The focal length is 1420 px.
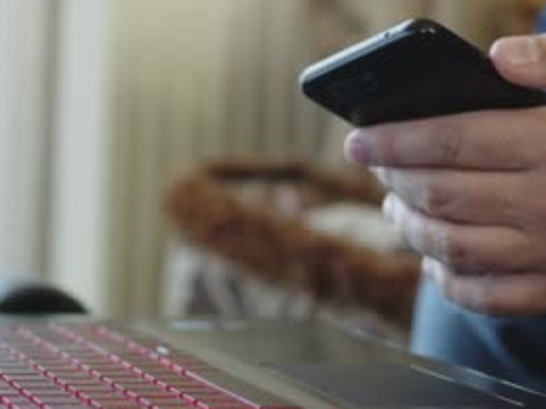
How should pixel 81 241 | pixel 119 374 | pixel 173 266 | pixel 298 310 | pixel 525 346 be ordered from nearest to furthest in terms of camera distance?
pixel 119 374 → pixel 525 346 → pixel 298 310 → pixel 173 266 → pixel 81 241

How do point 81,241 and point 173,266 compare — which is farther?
point 81,241

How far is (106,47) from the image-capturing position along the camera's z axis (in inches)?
87.2

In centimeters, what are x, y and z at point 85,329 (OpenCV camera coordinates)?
(-8, 5, 61)

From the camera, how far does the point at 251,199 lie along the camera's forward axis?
6.85ft

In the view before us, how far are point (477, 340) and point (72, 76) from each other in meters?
1.60

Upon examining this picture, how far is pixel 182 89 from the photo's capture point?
2329 millimetres

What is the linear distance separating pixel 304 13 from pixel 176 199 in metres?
0.54

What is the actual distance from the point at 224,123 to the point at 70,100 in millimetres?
269

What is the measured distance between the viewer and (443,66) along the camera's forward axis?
0.48 meters

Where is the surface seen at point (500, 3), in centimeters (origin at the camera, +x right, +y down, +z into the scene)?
(31, -27, 191)

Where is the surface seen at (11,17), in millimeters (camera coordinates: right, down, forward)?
(-387, -276, 2129)

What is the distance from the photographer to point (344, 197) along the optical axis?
81.4 inches

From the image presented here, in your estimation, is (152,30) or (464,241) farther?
(152,30)

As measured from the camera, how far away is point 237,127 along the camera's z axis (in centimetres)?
237

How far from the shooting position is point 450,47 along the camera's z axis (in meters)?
0.46

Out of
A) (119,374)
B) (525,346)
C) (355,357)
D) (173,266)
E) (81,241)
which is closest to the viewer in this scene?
(119,374)

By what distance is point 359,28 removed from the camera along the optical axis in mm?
2129

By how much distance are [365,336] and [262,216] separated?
965mm

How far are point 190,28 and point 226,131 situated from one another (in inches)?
7.1

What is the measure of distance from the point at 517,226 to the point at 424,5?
1532 millimetres

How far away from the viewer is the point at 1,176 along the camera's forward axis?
215cm

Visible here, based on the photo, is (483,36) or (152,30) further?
(152,30)
